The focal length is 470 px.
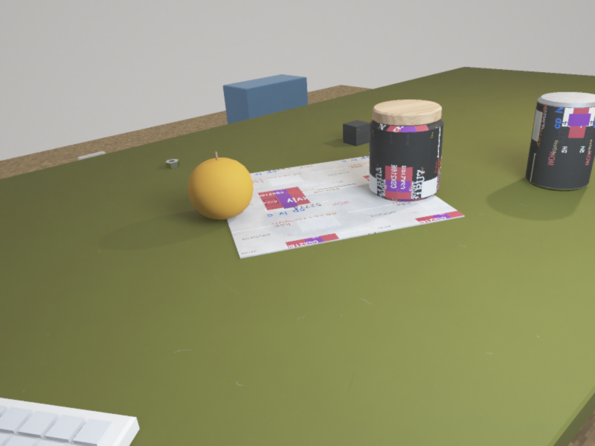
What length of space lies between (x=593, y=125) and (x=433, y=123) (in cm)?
18.7

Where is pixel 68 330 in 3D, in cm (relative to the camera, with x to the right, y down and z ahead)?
(-19.3, 9.0, 40.0)

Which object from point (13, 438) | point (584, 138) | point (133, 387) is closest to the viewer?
point (13, 438)

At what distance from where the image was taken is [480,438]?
0.280 metres

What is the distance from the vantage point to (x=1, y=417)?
0.295 metres

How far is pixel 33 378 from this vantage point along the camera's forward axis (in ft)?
1.147

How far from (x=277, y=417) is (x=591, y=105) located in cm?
50.1

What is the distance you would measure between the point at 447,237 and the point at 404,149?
0.120m

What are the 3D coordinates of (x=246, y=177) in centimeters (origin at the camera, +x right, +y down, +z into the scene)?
(-6.0, -5.4, 55.7)

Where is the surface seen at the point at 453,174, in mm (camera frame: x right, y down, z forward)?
(221, -69, 674)

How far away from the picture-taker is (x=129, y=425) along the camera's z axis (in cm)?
28.9

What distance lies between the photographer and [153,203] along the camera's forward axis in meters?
0.644

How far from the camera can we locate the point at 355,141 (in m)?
0.822

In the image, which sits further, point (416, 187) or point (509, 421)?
point (416, 187)

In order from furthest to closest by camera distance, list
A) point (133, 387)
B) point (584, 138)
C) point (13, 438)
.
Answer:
point (584, 138), point (133, 387), point (13, 438)

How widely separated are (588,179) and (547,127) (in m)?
0.090

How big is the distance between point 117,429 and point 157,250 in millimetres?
257

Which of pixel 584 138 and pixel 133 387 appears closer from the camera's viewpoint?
pixel 133 387

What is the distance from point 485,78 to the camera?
4.368 feet

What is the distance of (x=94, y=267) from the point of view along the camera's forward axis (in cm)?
49.3

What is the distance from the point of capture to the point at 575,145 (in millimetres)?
566

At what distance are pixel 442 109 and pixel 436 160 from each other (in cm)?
50.2
